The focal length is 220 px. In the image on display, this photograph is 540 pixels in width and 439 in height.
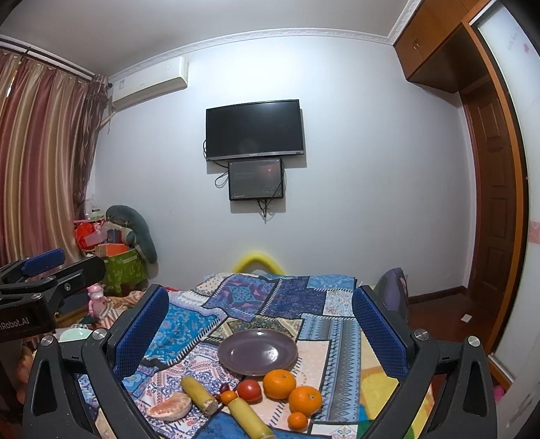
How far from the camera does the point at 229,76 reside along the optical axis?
1.542 m

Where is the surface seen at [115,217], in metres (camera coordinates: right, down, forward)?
(-1.324, -0.033, 1.550)

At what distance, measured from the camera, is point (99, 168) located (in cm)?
170.5

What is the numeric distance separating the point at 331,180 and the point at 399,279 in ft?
2.951

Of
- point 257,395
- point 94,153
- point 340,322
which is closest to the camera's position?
point 257,395

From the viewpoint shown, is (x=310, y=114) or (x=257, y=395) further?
(x=310, y=114)

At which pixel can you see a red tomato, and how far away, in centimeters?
(250,390), 31.2 centimeters

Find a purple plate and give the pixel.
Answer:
[257,352]

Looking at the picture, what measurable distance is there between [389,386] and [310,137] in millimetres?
1558

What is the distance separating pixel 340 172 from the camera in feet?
5.048

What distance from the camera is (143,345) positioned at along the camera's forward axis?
0.075m

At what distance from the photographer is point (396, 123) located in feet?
4.776

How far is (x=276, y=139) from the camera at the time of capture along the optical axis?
1496 millimetres

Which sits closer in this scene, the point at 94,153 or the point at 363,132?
the point at 363,132

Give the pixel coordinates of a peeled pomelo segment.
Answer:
(168, 409)

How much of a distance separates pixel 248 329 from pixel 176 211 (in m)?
1.340

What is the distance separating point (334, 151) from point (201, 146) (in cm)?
102.2

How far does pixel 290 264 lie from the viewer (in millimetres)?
1629

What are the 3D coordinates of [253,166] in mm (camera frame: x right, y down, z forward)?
(-118, -376, 1520)

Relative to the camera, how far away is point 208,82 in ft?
5.121
